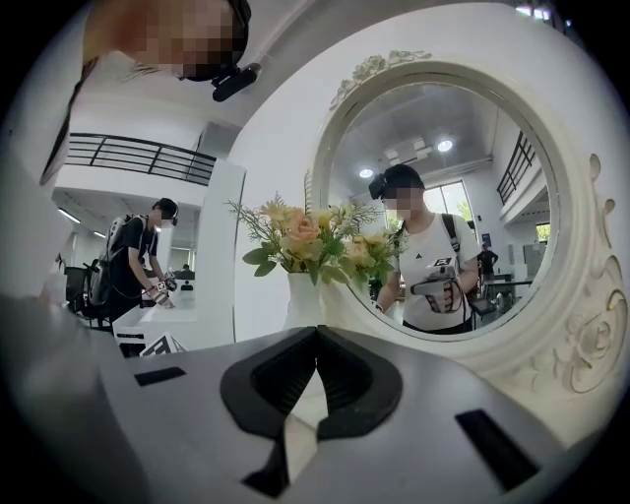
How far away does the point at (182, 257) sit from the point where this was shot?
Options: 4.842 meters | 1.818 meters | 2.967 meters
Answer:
2.967 meters
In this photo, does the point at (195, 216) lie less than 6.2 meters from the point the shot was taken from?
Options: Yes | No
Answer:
Yes
